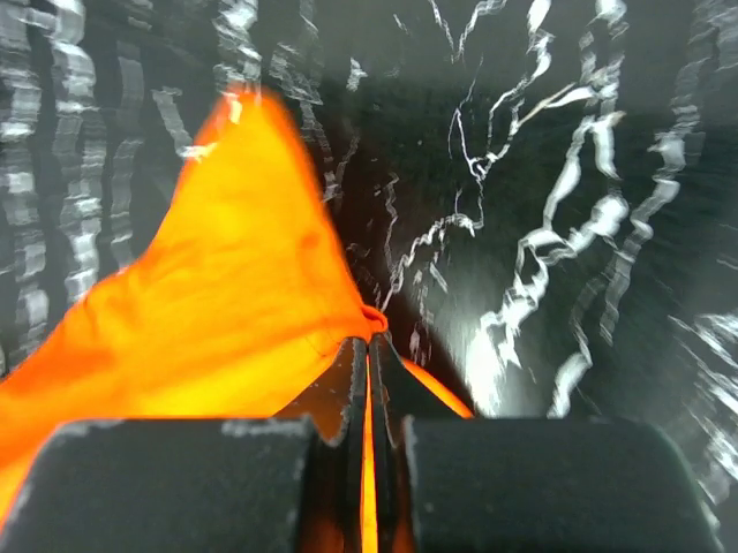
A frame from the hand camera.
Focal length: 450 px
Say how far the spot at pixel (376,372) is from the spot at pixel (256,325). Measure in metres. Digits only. 0.193
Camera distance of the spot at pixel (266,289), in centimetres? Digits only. 28.0
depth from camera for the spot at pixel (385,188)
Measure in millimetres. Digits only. 266
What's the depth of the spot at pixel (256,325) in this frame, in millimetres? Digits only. 282
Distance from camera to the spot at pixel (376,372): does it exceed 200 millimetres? no
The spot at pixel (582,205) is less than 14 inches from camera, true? yes
